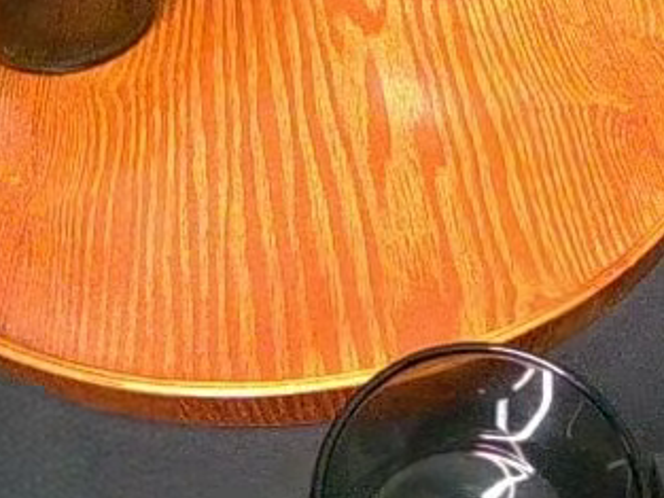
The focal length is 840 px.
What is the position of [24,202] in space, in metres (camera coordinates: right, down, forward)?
(-0.097, -0.015, 0.283)

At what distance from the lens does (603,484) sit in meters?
0.177

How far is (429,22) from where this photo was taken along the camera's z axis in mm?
322

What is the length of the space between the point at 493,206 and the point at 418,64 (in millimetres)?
72

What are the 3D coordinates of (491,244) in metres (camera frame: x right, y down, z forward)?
(0.050, -0.001, 0.258)

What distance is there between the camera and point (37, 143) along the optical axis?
300 mm

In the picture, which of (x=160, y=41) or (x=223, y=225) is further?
(x=160, y=41)

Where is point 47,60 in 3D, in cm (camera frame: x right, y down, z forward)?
(-10.0, -6.7, 31.2)

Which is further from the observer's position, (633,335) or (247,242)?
(247,242)

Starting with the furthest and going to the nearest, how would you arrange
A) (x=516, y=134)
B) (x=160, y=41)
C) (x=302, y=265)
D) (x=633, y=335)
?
(x=160, y=41) > (x=516, y=134) > (x=302, y=265) > (x=633, y=335)

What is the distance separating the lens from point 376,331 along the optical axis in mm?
244

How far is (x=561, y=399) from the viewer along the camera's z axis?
0.181 m

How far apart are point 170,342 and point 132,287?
0.024 meters

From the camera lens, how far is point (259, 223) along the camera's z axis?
0.890 ft

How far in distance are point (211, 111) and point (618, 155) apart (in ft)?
0.469

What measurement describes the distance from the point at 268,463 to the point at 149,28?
7.22 inches

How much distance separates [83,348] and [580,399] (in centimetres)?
14.2

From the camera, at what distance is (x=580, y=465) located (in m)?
0.182

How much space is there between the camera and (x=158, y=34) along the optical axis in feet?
1.081

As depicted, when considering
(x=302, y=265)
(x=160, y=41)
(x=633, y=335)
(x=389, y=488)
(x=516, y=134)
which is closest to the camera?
(x=389, y=488)

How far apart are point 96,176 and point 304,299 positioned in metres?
0.087

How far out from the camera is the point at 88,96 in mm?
312

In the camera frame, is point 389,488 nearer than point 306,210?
Yes
